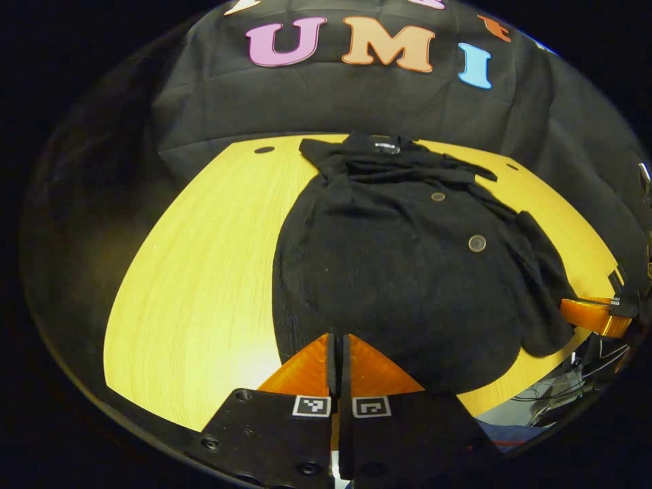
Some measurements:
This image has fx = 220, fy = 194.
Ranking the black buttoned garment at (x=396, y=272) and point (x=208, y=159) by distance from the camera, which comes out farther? point (x=208, y=159)
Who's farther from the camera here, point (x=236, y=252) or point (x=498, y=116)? point (x=498, y=116)
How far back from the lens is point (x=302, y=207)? 26.5 cm
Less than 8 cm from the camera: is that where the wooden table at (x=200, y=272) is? no
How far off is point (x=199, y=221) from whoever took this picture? 24.9 cm
